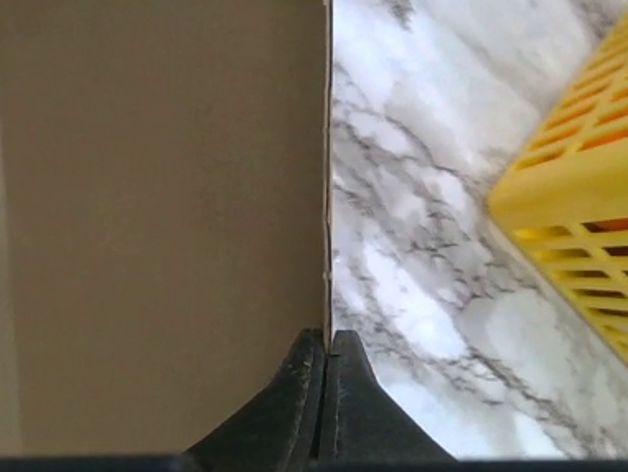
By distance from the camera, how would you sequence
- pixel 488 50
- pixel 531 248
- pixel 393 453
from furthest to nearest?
pixel 488 50 → pixel 531 248 → pixel 393 453

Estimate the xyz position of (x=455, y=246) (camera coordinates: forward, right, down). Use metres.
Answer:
(0.320, 0.071, 0.005)

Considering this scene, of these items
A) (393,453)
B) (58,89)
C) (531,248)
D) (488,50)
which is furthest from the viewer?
(488,50)

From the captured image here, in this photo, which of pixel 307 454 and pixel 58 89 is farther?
pixel 58 89

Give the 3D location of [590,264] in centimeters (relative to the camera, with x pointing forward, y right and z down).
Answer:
(27.7, 12.2, 1.3)

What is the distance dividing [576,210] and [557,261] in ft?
0.184

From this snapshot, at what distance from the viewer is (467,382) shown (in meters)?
0.317

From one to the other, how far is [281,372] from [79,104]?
0.124 metres

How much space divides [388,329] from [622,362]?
0.494 ft

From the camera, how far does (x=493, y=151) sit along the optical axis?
33.1cm

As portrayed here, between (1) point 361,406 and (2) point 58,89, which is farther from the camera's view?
(2) point 58,89

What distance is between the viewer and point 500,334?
1.069 ft

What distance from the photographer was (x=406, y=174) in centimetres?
31.2

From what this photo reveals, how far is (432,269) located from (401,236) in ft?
0.077

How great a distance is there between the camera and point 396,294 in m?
0.307

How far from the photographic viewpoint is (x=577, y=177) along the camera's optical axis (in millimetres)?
245

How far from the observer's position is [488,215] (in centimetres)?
32.8

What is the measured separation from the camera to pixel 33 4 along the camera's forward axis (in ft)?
0.668

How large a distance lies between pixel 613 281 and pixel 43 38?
23.9 centimetres

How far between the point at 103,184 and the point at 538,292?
0.764 feet

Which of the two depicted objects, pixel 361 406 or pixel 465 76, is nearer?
pixel 361 406

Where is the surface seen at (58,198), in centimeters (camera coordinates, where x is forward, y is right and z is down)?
(20.7, -7.9, -1.1)

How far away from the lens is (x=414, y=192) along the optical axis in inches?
12.33
